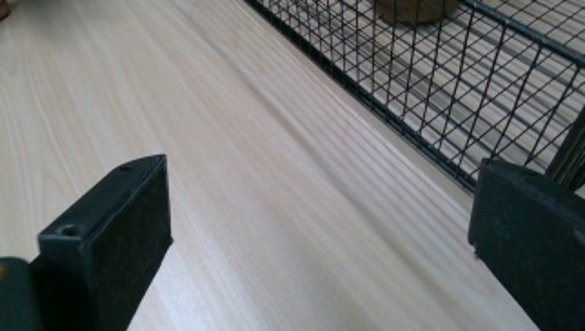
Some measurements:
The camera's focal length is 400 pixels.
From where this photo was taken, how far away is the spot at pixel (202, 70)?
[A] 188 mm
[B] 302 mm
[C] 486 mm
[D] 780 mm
B
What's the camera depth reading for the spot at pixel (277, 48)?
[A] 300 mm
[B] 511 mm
A
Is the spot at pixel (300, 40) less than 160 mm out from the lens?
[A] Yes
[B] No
B
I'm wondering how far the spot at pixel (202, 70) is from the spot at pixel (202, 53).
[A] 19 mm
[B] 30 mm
A
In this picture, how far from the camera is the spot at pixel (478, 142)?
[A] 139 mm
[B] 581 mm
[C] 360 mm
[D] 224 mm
D
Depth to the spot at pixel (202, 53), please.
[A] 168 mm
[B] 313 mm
B
